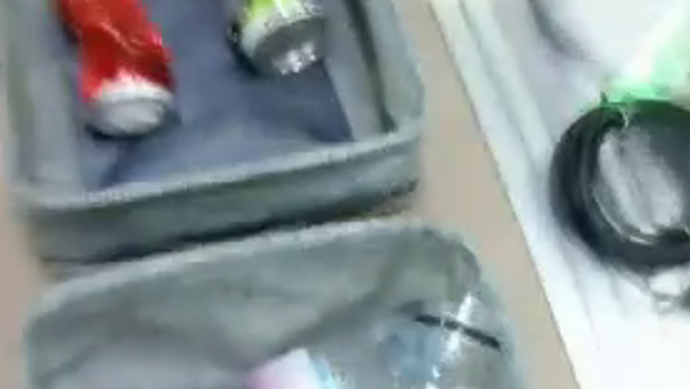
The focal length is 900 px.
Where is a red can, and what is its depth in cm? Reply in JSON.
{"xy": [113, 41], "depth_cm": 48.9}
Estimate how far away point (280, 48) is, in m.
0.516
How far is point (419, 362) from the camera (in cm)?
48.0
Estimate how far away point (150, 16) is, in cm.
54.8
